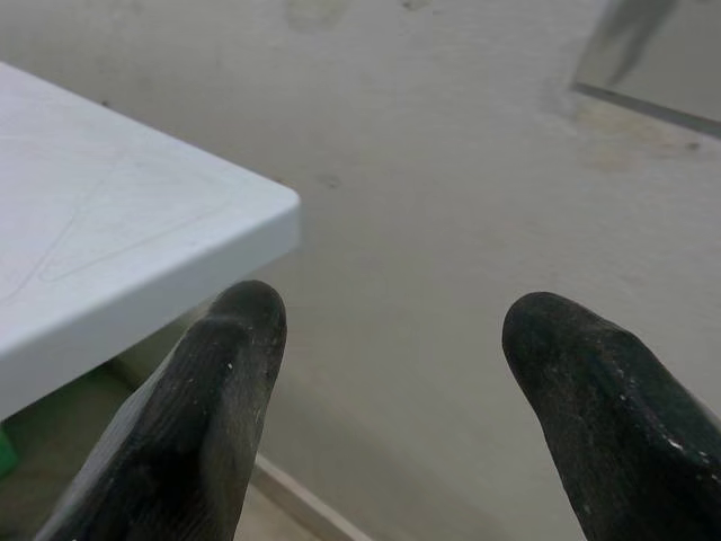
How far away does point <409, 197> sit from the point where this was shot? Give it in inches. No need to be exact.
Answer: 19 inches
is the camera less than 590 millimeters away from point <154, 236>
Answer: Yes
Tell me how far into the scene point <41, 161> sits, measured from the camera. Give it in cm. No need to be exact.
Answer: 40 centimeters
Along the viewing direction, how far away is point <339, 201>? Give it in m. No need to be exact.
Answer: 0.53 meters
